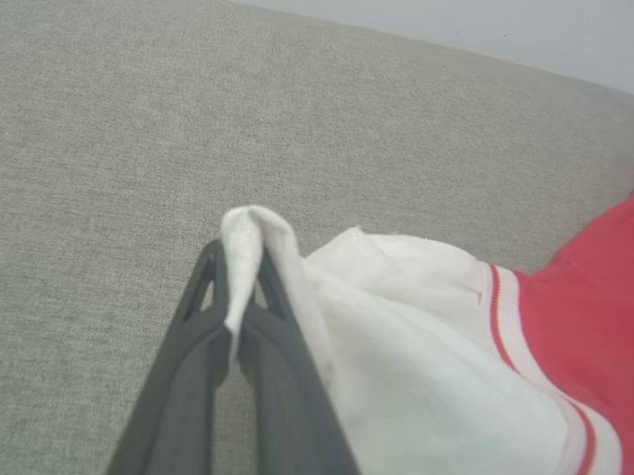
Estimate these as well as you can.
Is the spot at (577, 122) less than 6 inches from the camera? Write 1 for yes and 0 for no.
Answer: 0
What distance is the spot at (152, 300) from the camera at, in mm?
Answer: 164 millimetres
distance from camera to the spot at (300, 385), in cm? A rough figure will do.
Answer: 7 centimetres
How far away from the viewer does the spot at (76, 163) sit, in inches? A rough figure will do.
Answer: 8 inches
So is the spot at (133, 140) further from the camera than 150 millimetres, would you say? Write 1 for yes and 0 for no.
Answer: 1
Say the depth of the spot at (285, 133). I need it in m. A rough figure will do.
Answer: 0.25 metres
